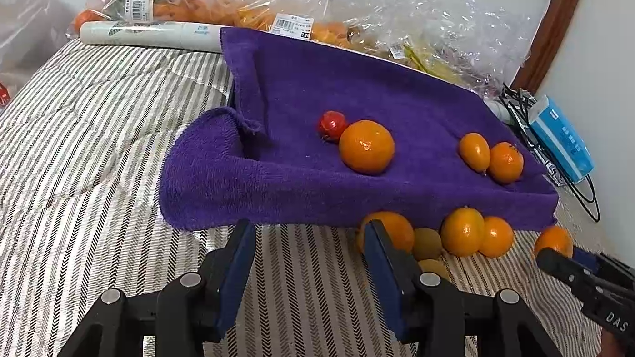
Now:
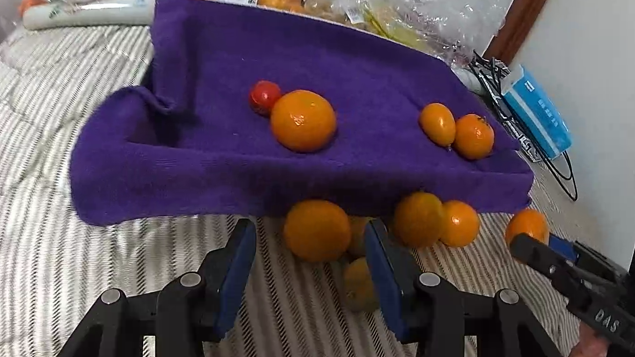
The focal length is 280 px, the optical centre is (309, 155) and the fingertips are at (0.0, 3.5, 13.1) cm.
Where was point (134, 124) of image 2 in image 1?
[230, 142]
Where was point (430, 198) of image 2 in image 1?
[473, 213]
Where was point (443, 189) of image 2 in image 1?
[483, 207]
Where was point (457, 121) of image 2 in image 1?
[492, 149]
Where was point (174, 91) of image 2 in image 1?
[255, 114]
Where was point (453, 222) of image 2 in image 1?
[491, 235]
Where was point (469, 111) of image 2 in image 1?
[502, 139]
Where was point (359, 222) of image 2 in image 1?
[421, 232]
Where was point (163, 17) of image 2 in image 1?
[232, 46]
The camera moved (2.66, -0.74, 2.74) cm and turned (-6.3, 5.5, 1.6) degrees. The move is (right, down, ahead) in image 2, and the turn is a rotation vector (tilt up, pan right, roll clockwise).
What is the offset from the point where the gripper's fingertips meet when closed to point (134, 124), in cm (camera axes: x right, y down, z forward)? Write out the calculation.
In image 1: (230, 142)
Lens distortion: too large to triangulate
Estimated depth ~ 11.4 cm
Right of the camera ~ -8.4 cm
Down from the camera ~ -1.5 cm
Offset = (right, down, depth) - fingertips = (-8.4, -1.5, 11.4) - (0.0, 3.5, 13.1) = (-8.4, -5.0, -1.7) cm
Would the fingertips close on that exact spot? no
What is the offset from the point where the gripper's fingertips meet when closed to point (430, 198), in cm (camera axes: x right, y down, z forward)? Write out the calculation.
In image 1: (473, 213)
Lens distortion: too large to triangulate
Estimated depth ~ 15.5 cm
Right of the camera ~ 7.2 cm
Down from the camera ~ 2.6 cm
Offset = (right, down, depth) - fingertips = (7.2, 2.6, 15.5) - (0.0, 3.5, 13.1) = (7.2, -0.9, 2.4) cm
Would the fingertips close on that exact spot? no
